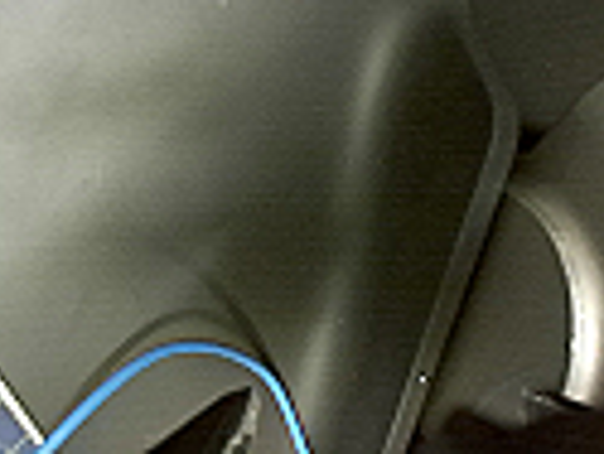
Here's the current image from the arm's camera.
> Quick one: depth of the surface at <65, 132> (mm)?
145 mm
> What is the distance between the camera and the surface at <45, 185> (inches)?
5.7 in
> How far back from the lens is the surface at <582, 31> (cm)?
22.8 cm
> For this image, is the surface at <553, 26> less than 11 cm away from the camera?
no
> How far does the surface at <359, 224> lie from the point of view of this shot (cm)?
17.2 cm
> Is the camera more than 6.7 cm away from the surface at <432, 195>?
yes
